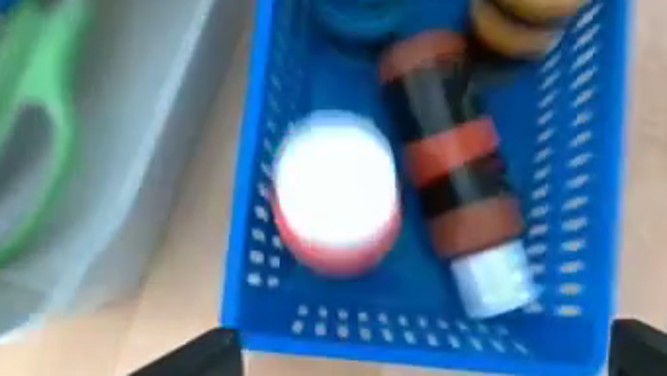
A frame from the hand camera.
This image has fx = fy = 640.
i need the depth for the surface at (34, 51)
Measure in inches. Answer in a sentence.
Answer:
The surface at (34, 51) appears at a camera distance of 8.6 in.
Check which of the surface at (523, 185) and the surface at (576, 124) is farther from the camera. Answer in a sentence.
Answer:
Looking at the surface at (523, 185) and the surface at (576, 124), the one further back is the surface at (523, 185).
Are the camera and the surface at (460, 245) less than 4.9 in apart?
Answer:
No
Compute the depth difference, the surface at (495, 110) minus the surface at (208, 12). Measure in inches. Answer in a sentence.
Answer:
The surface at (495, 110) is more remote from the camera than the surface at (208, 12) by 2.1 in.
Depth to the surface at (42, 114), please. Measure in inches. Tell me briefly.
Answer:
The surface at (42, 114) is at a depth of 8.8 in.
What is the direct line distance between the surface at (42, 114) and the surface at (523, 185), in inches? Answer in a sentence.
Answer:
The real-world distance between the surface at (42, 114) and the surface at (523, 185) is approximately 6.9 in.
